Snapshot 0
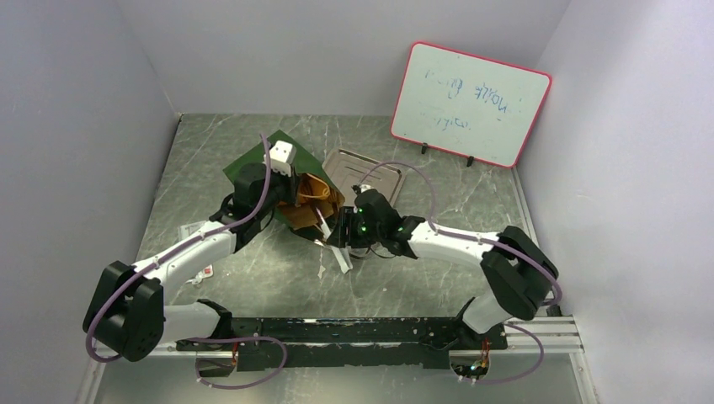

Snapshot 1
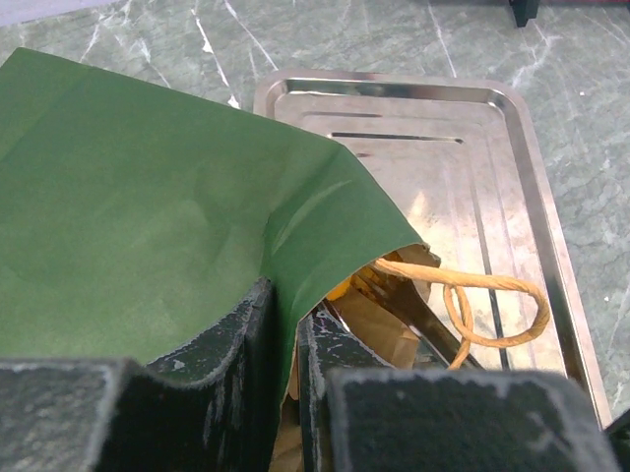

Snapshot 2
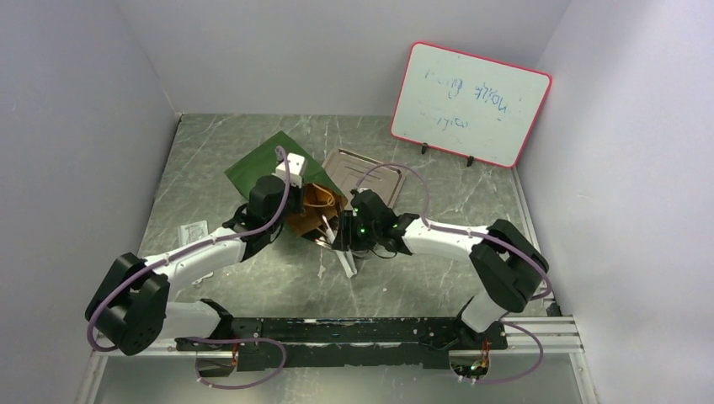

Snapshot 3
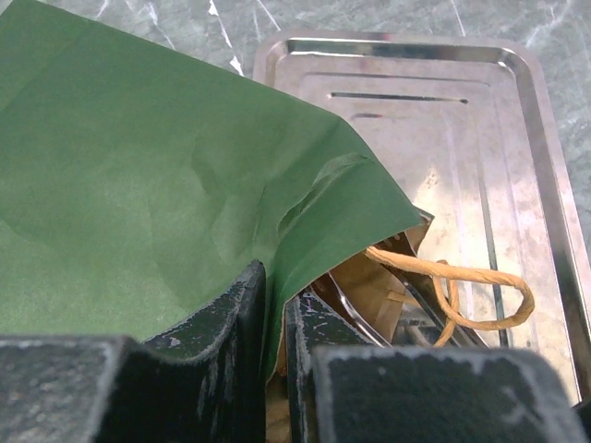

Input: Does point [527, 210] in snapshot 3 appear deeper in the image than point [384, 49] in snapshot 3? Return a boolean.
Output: False
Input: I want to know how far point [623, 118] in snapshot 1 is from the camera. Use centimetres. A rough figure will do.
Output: Looking through the camera, point [623, 118] in snapshot 1 is about 43cm away.
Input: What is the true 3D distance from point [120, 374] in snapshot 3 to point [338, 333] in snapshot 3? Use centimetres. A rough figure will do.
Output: The distance from point [120, 374] in snapshot 3 to point [338, 333] in snapshot 3 is 6cm.
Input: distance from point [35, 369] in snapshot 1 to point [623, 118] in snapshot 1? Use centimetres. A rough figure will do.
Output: From point [35, 369] in snapshot 1 to point [623, 118] in snapshot 1 it is 53cm.
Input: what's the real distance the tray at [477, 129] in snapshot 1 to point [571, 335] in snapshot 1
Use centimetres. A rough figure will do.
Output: The direct distance between the tray at [477, 129] in snapshot 1 and point [571, 335] in snapshot 1 works out to 20cm.
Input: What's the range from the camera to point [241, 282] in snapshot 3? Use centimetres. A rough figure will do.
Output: Point [241, 282] in snapshot 3 is at a depth of 12cm.
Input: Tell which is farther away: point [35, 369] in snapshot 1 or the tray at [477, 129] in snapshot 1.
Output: Depth comparison of point [35, 369] in snapshot 1 and the tray at [477, 129] in snapshot 1: the farther is the tray at [477, 129] in snapshot 1.
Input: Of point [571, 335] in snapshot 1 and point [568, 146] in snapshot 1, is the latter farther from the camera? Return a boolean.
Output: True
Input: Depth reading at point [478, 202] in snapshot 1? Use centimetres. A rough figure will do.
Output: As far as I can tell, point [478, 202] in snapshot 1 is 37cm from the camera.
